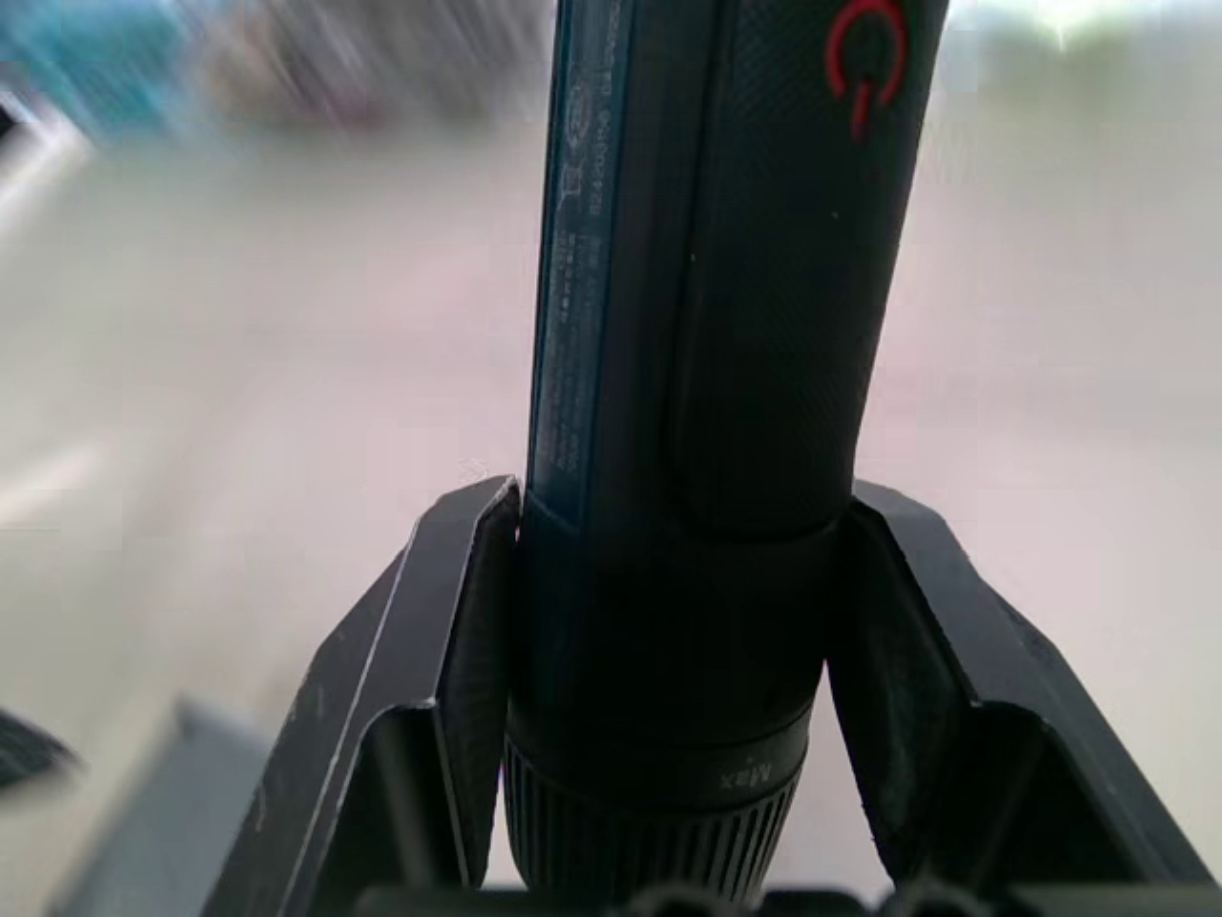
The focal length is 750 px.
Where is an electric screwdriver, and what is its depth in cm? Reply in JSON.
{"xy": [732, 138], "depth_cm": 6.1}
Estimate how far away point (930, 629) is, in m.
0.065
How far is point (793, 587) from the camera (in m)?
0.076
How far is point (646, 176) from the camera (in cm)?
6.4
